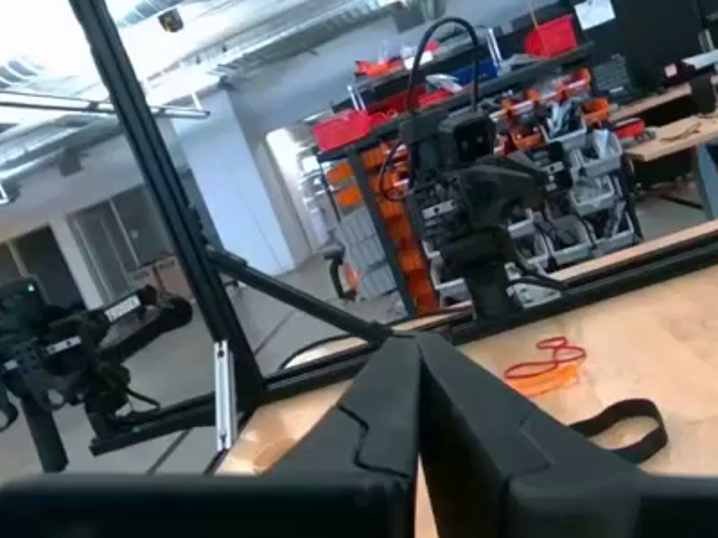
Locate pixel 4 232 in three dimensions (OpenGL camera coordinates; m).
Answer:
(-2.824, 0.294, -4.590)

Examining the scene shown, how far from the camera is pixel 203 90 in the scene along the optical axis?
184.25 inches

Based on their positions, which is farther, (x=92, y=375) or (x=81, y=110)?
(x=81, y=110)

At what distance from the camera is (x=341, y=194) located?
2.793m

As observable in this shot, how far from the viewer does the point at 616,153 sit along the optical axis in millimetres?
2068

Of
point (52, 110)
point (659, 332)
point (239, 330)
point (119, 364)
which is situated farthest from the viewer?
point (52, 110)

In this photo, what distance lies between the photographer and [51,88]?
13.697ft

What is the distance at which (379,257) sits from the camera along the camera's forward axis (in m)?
2.794

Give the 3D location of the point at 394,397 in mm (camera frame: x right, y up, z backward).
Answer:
(5, -17, -78)

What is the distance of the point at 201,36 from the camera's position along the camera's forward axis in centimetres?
420.5

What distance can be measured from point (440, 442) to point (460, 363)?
0.043 feet

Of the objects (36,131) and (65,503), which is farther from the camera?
(36,131)

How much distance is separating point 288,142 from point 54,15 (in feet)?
6.072

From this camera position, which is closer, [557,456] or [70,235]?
[557,456]

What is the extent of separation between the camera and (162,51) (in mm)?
4169

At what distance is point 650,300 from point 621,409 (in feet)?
0.823

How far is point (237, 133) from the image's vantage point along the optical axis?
185.35 inches

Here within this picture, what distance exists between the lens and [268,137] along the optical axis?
15.565ft

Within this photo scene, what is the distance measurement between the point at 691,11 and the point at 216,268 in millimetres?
4022

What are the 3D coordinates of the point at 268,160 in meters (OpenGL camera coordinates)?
(-0.745, 0.894, -4.770)

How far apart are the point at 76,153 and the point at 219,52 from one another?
1397 millimetres

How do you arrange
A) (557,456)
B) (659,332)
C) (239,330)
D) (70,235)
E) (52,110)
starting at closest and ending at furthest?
(557,456) → (659,332) → (239,330) → (52,110) → (70,235)

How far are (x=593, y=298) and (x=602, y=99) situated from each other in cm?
159.3
